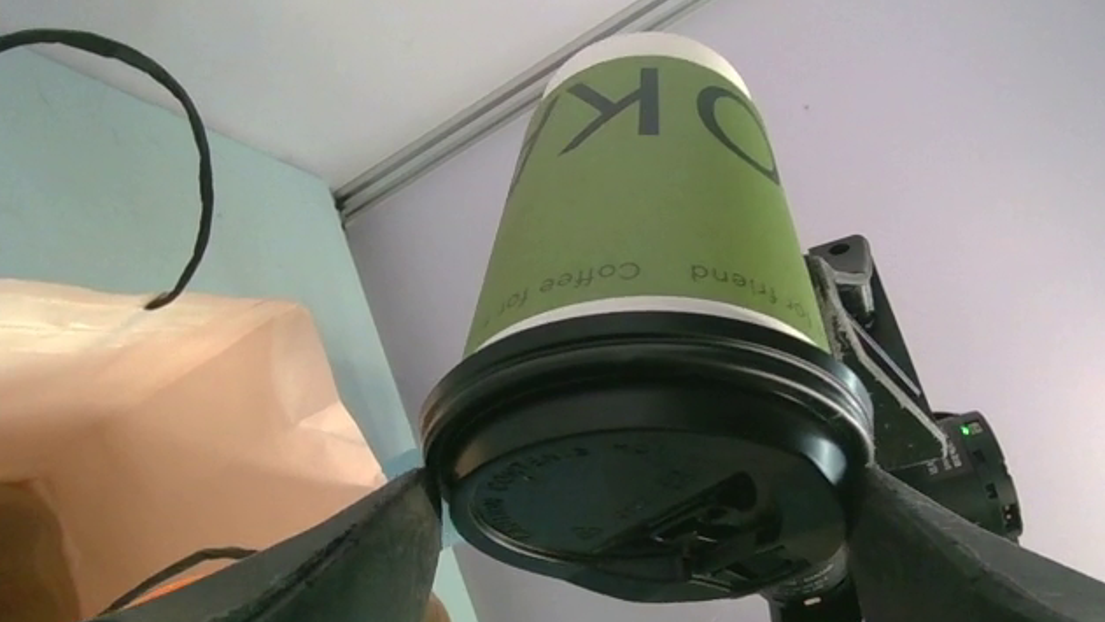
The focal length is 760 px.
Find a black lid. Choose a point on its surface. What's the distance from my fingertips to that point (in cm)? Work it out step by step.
Where the fingertips would meet: pixel (642, 485), depth ≈ 14.9 cm
Black lid: pixel (648, 440), depth ≈ 11.5 cm
Ahead = object depth - fingertip depth = 11.5 - 14.9 = -3.4 cm
Right of the fingertips ≈ 0.1 cm
Down from the fingertips ≈ -1.1 cm
Total distance = sqrt(ahead^2 + right^2 + down^2) = sqrt((-3.4)^2 + 0.1^2 + (-1.1)^2) = 3.6 cm
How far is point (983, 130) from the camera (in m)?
0.775
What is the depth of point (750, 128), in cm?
17.4
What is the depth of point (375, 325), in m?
0.992
